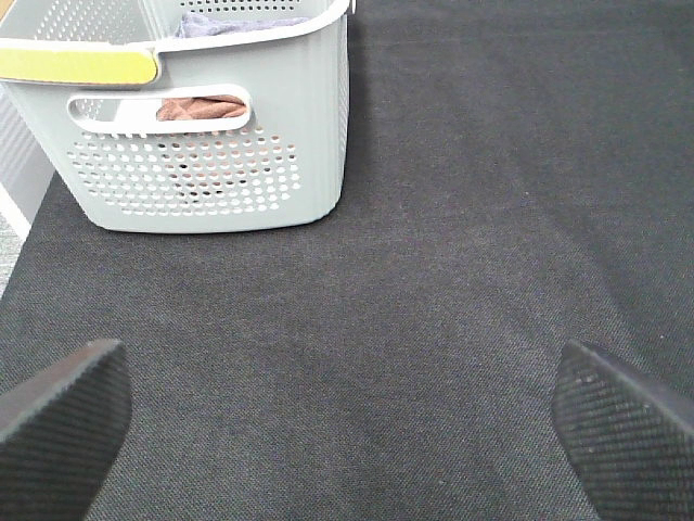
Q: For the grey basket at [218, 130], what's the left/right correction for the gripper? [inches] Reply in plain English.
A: The lateral offset of the grey basket at [218, 130] from the gripper fingertips is 3.2 in to the left.
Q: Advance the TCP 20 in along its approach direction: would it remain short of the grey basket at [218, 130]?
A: No
